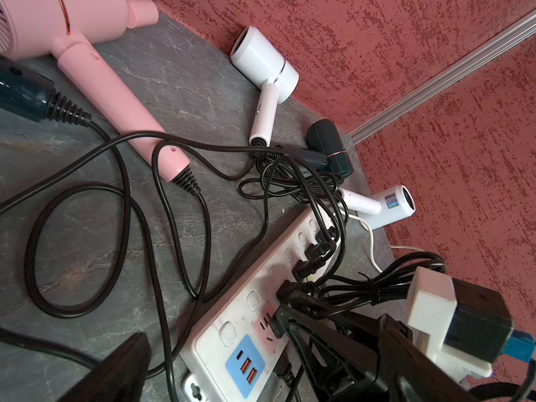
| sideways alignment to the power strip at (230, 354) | 3 centimetres left |
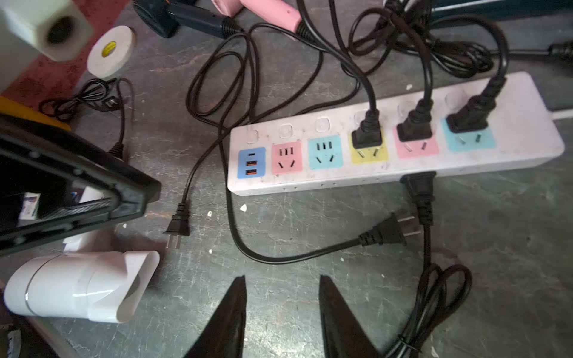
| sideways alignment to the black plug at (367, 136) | 8 centimetres right |
